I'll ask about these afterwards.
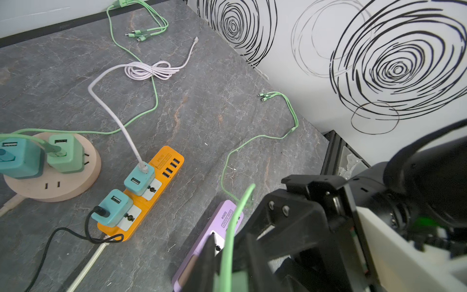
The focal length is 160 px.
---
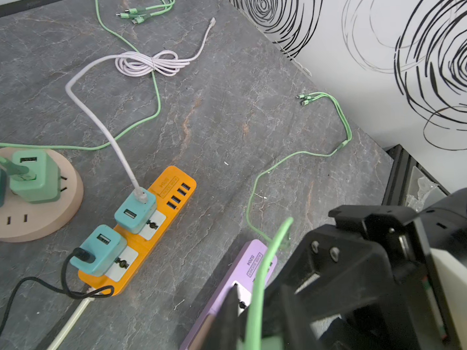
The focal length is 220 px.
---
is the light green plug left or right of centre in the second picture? left
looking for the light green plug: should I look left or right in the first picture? left
